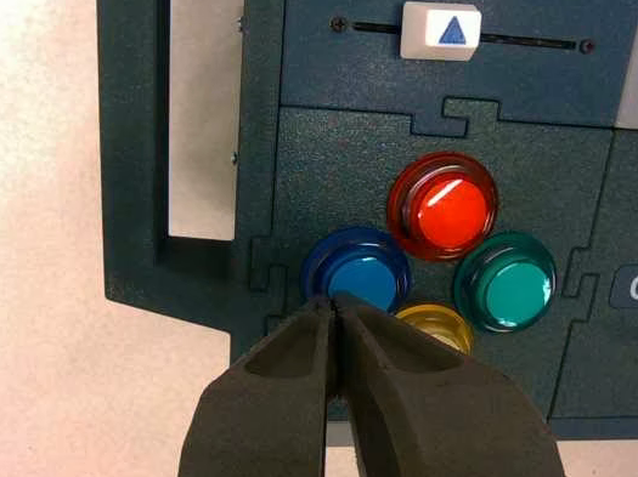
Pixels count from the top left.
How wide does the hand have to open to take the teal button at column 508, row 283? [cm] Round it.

3 cm

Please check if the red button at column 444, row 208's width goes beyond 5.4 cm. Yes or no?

no

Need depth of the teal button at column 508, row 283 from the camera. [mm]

156 mm

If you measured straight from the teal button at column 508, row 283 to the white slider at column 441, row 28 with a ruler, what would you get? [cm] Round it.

8 cm

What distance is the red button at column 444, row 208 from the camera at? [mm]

148 mm

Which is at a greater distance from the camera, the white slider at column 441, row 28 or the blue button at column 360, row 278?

the blue button

